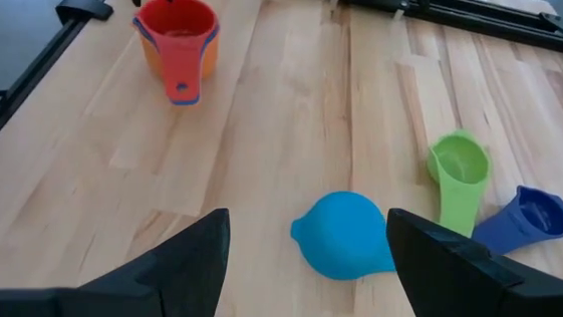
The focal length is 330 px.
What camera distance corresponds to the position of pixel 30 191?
0.890ft

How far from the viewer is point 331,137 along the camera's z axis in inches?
14.24

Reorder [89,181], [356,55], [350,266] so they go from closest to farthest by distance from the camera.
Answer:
[350,266]
[89,181]
[356,55]

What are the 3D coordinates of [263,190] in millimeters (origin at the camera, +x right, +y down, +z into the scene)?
(-17, 30, 310)

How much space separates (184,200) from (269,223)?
79 mm

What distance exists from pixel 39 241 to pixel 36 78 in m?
0.186

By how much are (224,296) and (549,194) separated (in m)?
0.344

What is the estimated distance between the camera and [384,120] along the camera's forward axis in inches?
15.42

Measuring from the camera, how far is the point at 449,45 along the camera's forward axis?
0.514 metres

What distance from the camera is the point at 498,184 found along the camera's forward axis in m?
0.365

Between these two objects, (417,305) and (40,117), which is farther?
(40,117)

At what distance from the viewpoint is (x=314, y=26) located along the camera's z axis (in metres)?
0.480

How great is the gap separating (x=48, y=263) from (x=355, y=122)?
0.320 metres

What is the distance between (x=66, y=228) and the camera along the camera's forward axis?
0.851 feet

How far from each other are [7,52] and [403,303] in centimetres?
47.4

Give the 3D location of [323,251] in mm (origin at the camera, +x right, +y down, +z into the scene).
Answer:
(34, 74, 257)

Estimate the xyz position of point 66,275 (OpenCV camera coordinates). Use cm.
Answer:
(-16.0, 8.7, 24.0)

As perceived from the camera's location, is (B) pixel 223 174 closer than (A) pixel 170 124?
Yes

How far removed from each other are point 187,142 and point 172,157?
23mm

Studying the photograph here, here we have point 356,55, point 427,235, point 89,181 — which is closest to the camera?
point 427,235

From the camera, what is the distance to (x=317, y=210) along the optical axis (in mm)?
270

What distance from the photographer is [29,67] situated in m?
0.346

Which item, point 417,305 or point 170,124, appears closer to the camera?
point 417,305
